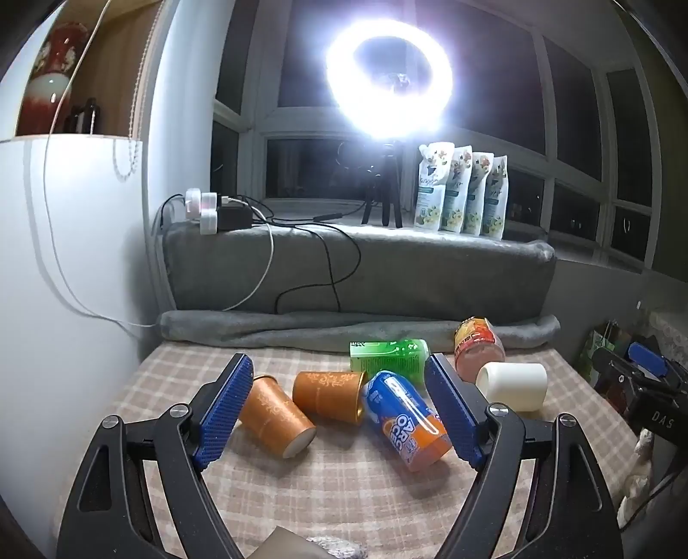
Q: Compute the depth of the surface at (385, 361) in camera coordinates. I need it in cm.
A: ~35.8 centimetres
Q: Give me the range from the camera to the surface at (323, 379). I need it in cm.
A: ~30.3 centimetres
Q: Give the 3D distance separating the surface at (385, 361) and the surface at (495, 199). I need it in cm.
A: ~53.2 centimetres
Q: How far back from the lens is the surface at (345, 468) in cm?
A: ~24.0 centimetres
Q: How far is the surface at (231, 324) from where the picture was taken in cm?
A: ~43.5 centimetres
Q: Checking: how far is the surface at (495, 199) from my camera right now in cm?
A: ~58.7 centimetres
